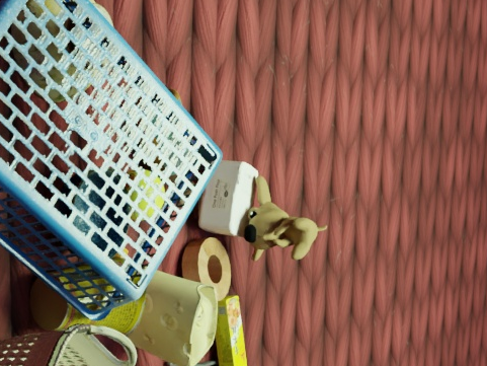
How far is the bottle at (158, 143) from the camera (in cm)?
123.2
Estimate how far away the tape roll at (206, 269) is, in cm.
136.3
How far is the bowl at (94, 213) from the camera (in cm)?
110.5
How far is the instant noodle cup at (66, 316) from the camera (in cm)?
110.6
